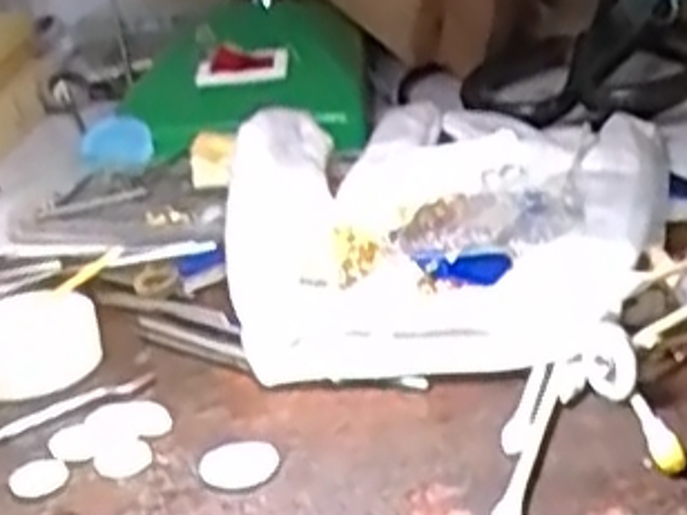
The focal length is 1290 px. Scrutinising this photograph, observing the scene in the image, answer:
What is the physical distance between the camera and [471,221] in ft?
1.136

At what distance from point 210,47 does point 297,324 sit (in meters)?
0.192

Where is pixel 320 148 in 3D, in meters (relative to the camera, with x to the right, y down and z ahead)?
(-0.007, -0.034, 0.395)

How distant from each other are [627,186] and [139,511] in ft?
0.544

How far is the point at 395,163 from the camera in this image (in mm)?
382

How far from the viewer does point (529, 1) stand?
484 mm

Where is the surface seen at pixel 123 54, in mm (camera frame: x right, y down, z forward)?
(-97, -90, 578)

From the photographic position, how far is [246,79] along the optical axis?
0.456m

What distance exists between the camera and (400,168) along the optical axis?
1.243 feet

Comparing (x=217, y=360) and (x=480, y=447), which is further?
(x=217, y=360)

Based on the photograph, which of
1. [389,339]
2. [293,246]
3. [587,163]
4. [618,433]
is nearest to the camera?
[618,433]

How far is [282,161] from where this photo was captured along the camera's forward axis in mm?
369

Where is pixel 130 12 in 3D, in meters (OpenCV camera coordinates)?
(-0.092, -0.106, 0.562)

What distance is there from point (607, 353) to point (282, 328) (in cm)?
7.6

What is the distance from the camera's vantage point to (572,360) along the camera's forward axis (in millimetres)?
269

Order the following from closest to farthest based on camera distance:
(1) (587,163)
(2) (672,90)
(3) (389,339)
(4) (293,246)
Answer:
(3) (389,339)
(4) (293,246)
(1) (587,163)
(2) (672,90)

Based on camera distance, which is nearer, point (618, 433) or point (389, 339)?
point (618, 433)

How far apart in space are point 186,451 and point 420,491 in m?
0.053

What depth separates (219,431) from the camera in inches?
10.62

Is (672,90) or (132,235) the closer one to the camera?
(132,235)

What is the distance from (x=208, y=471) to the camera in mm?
255

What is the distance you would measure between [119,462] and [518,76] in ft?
0.907

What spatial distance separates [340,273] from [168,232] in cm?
6.4
